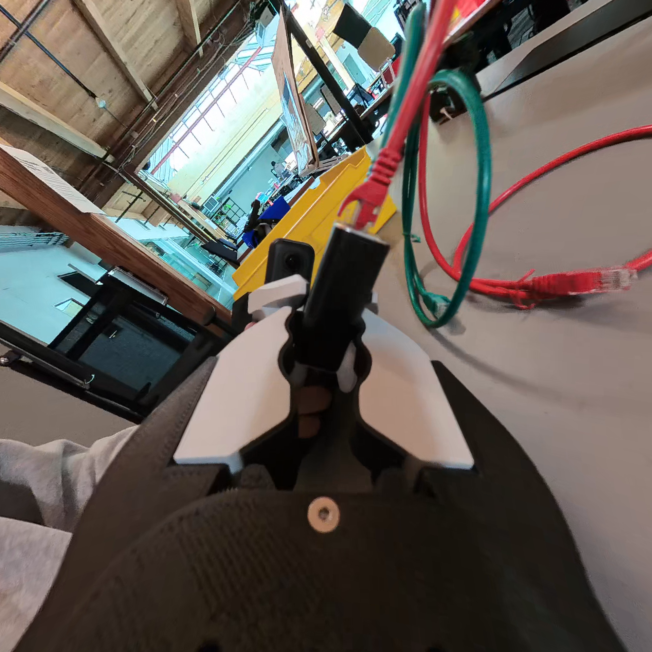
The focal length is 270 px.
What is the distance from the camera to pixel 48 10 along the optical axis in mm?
2718

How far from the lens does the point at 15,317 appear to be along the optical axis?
10.465 feet

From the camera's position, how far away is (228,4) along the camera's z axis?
4.80m

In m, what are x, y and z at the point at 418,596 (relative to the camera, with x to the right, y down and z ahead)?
(0.014, 0.041, 0.041)

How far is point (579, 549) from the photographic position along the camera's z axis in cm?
10.0

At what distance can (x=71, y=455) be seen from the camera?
319 millimetres

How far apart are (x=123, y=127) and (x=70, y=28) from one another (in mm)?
1937

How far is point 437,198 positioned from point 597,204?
0.20 meters

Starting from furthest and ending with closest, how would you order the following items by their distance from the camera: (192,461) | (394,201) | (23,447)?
(394,201) > (23,447) > (192,461)

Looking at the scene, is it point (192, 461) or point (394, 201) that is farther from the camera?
point (394, 201)

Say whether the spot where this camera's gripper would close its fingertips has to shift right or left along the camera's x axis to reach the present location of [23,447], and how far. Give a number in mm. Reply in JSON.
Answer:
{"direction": "left", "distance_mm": 328}

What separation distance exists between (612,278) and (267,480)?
0.18 meters

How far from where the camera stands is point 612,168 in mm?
194

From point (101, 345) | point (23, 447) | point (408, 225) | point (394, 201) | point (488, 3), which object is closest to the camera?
point (408, 225)

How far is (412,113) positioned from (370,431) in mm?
94

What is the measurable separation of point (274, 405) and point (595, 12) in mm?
665

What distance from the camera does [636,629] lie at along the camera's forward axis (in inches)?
3.24

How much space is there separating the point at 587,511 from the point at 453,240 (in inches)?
9.24

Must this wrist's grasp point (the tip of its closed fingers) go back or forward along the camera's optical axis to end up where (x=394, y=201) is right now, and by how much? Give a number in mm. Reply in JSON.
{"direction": "forward", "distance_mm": 322}

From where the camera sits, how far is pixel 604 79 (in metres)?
0.27

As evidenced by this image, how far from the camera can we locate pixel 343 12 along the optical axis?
194.0cm

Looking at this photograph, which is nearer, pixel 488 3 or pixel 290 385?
pixel 290 385

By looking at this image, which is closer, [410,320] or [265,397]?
[265,397]

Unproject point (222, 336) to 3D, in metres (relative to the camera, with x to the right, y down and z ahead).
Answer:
(-0.563, 0.055, 1.493)

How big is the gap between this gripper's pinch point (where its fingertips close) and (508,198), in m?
0.23

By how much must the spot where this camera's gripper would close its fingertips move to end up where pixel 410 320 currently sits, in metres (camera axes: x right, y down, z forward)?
(0.076, 0.002, 0.100)

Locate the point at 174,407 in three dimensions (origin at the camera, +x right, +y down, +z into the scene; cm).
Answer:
(-4.2, 2.3, 7.6)
